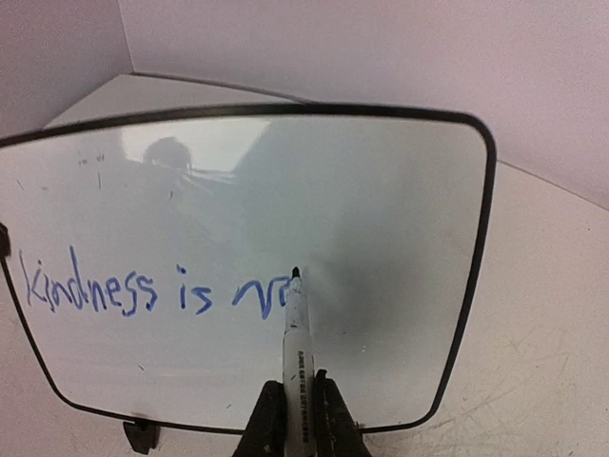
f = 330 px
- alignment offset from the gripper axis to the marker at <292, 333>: 0.4 centimeters to the left, 1.1 centimeters up
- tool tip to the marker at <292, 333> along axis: 1.7 centimeters
